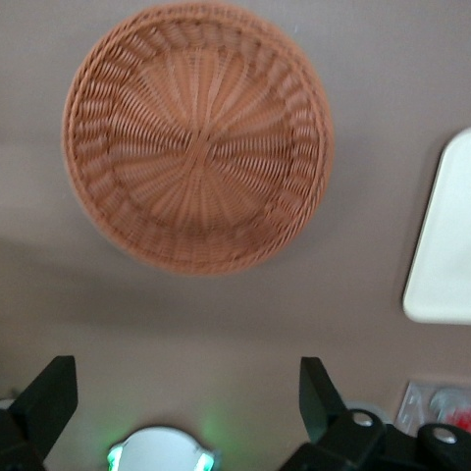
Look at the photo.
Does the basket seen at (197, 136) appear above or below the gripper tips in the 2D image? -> above
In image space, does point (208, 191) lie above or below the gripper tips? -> above
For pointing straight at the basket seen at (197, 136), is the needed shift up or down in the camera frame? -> up
